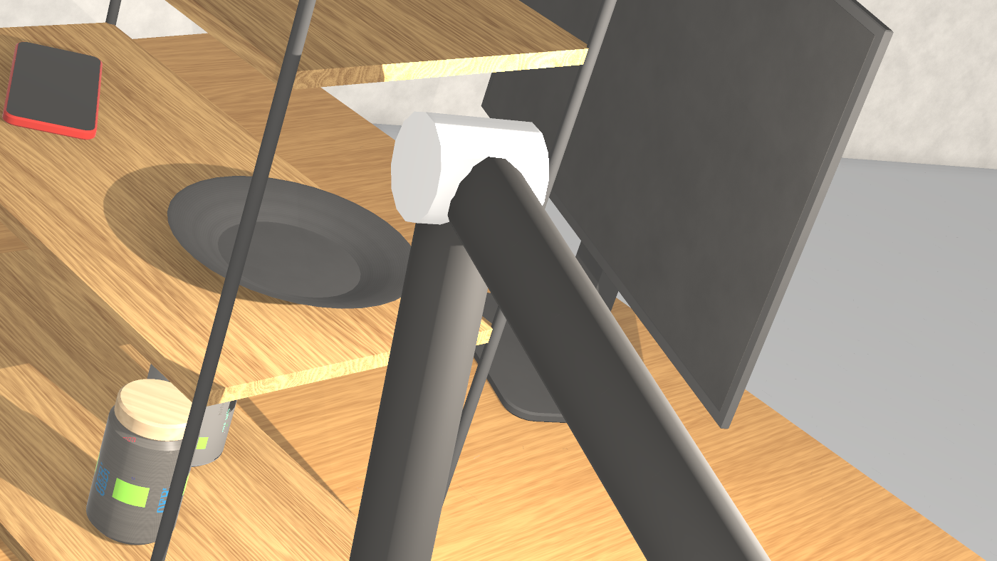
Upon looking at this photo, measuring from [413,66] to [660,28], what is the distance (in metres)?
0.599

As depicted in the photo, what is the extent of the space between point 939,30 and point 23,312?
395.2cm

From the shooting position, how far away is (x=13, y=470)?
1506mm

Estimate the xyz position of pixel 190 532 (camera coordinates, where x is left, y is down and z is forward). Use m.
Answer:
(0.237, 0.194, 1.505)

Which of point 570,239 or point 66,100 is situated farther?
point 570,239

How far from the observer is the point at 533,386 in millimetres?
1864

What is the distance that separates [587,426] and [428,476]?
0.729ft

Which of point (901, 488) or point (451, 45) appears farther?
point (901, 488)

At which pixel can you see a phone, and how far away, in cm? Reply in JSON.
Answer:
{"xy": [53, 91], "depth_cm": 155.3}

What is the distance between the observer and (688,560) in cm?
91.0

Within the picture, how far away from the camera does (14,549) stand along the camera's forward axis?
143.8 cm

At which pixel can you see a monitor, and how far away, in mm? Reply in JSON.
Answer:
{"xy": [693, 169], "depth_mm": 1712}

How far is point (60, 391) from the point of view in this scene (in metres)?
1.618

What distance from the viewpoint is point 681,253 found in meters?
1.719

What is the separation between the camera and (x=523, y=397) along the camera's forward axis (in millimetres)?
1839

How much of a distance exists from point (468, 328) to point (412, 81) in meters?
3.478

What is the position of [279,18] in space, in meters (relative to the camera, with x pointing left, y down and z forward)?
(0.137, -0.164, 1.220)

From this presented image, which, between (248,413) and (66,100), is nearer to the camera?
(66,100)

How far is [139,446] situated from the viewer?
4.667ft
